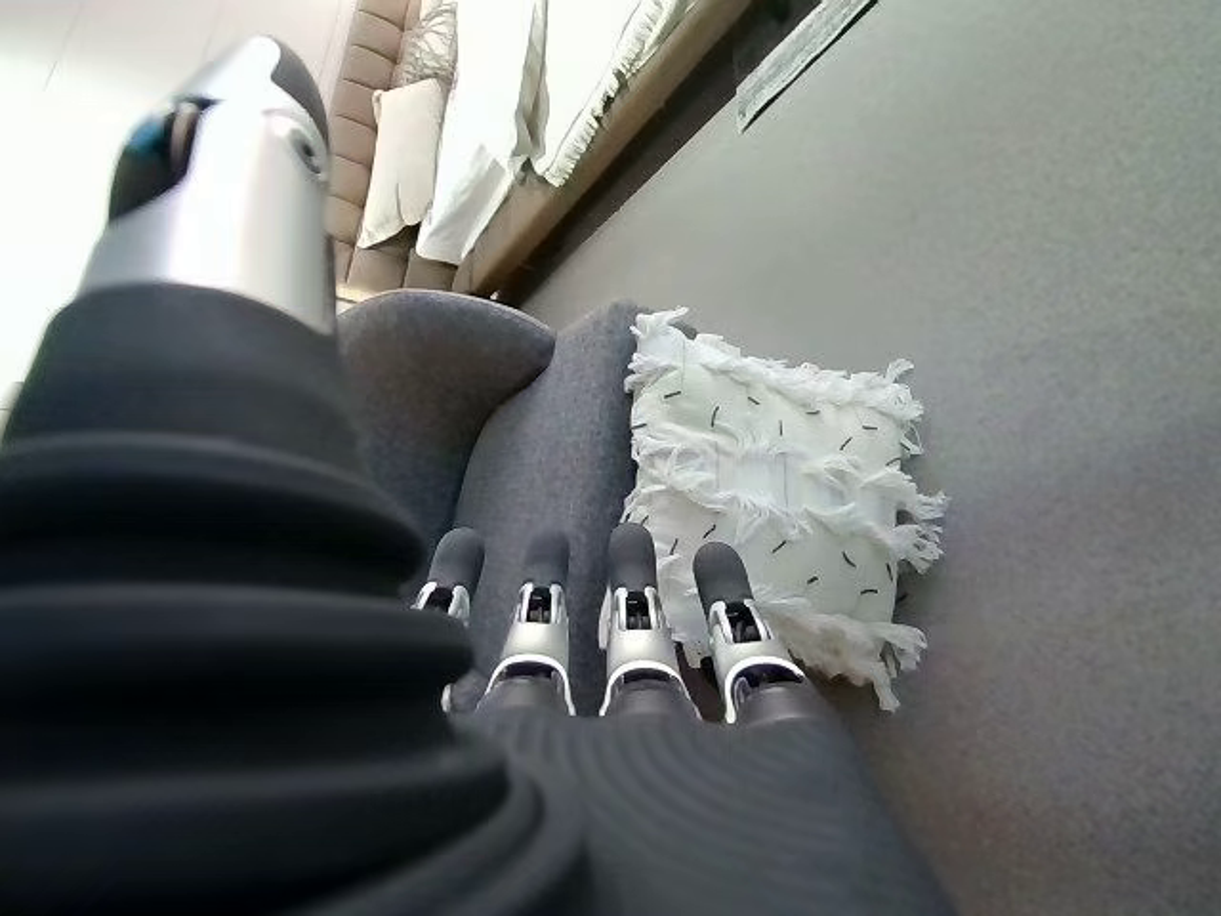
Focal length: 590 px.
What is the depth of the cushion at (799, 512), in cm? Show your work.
Physical size ≈ 38.4 cm
Edge pixels: (636, 474), (941, 546)
Size in the image = √((941 - 636)² + (546 - 474)²) = 313 px
Distance = focal length · physical size / size in the image = 590 · 38.4 / 313 = 72.4 cm
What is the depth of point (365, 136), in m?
2.631
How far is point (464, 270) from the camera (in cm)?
254.2
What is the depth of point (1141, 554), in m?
0.584
